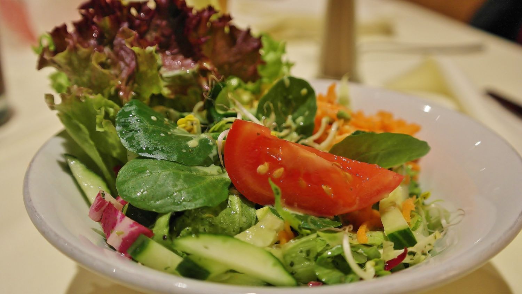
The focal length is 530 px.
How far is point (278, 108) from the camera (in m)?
0.243
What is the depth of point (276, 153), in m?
0.186
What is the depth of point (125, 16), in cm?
23.2
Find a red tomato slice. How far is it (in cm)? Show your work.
Pixel: (301, 172)
Edge pixels: (224, 152), (386, 194)
Span in the image = √((386 − 224)² + (194 − 152)²) = 167 px
Real span ≈ 5.9 cm
Depth = focal length × real span ÷ span in the image = 530 × 5.9 ÷ 167 = 18.7 cm
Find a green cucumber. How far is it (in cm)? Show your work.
Pixel: (236, 257)
Edge pixels: (177, 238), (295, 280)
Span in the image = √((295 − 177)² + (280 − 238)²) = 125 px
Real span ≈ 3.9 cm
Depth = focal length × real span ÷ span in the image = 530 × 3.9 ÷ 125 = 16.5 cm
